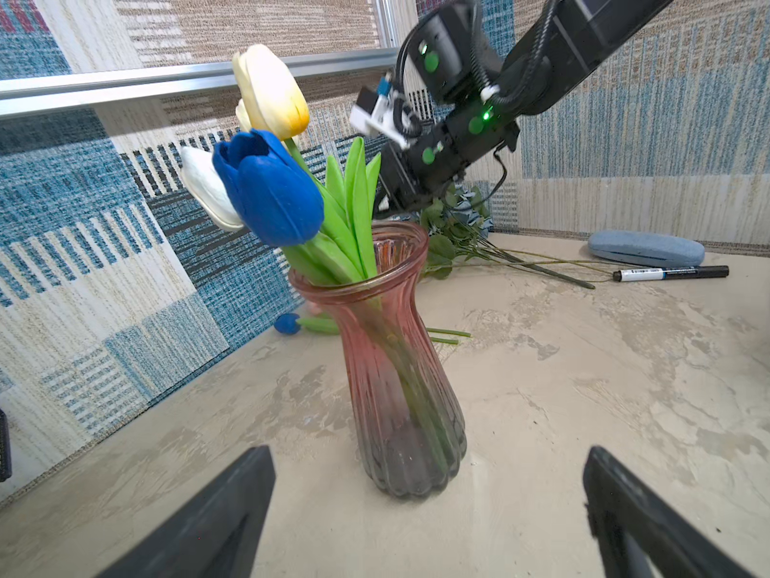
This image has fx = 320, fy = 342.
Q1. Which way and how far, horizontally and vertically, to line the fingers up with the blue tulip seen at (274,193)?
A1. Go 57 millimetres left and 59 millimetres up.

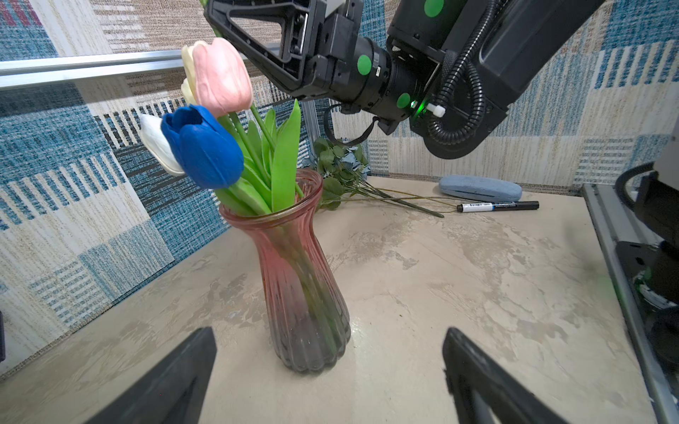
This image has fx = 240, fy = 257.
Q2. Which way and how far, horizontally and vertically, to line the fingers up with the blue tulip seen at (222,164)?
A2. Go 65 millimetres left and 40 millimetres up.

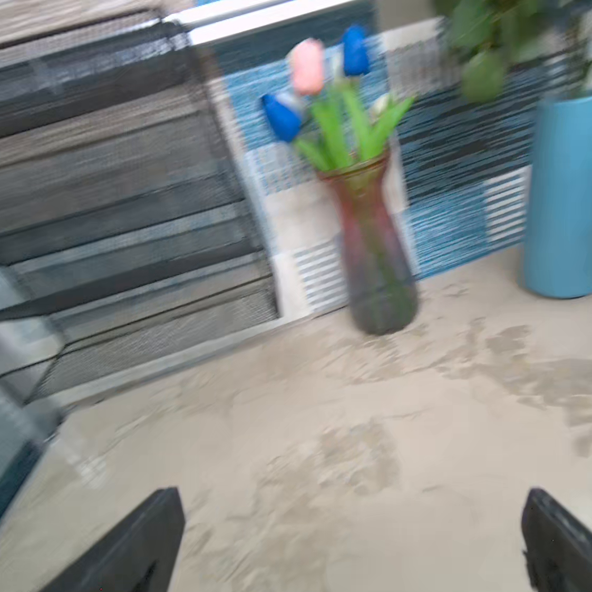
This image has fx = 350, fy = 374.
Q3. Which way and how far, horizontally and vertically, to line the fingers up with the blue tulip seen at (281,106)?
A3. Go 61 millimetres left and 95 millimetres up.

